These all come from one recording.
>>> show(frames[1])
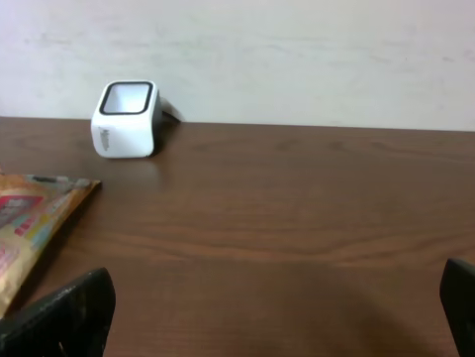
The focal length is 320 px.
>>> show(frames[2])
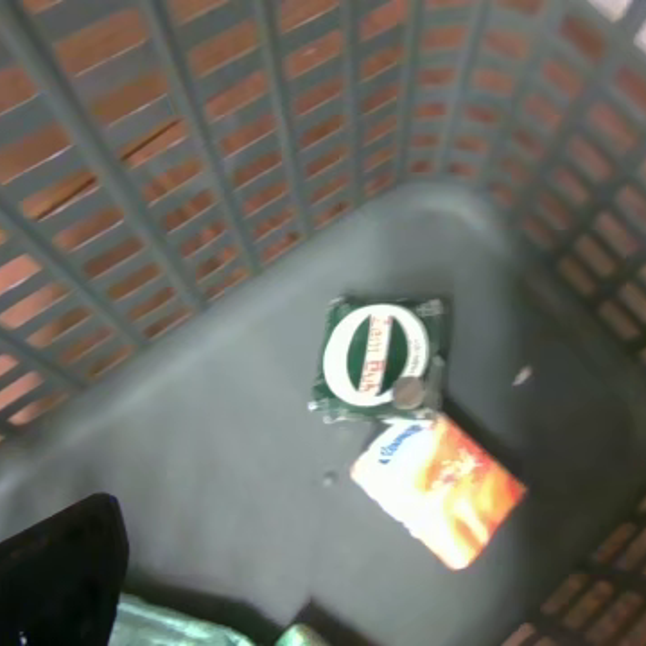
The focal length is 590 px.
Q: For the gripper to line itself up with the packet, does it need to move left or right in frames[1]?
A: left
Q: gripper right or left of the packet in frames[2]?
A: left
